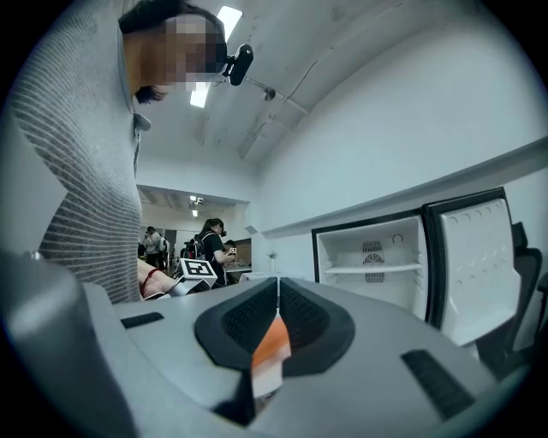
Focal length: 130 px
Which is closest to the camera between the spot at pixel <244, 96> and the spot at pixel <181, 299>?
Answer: The spot at pixel <181, 299>.
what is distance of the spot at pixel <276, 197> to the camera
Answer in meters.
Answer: The camera is 2.28 meters from the spot at pixel <276, 197>.
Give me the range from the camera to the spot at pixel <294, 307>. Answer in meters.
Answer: Estimated at 0.08 meters.
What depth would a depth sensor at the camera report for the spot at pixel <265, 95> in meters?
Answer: It's about 1.28 meters away.
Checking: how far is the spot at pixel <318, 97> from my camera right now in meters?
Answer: 1.49 meters or so.
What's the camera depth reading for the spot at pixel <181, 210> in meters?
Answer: Its depth is about 4.27 meters.
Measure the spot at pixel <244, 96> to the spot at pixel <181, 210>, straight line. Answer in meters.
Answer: approx 4.45 meters
